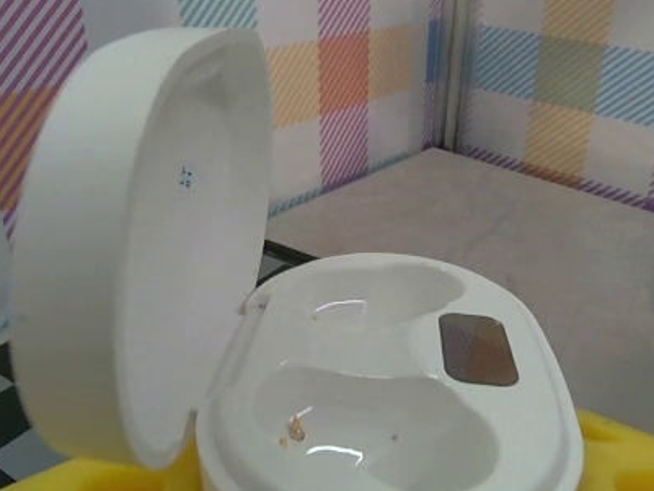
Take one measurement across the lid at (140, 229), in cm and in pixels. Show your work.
Actual span ≈ 4.0 cm
Edge pixels: (105, 458), (171, 29)
Span in the image = √((171 − 105)² + (458 − 29)²) = 434 px
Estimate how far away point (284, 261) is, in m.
0.51
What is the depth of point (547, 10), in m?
0.82
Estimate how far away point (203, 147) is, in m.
0.08
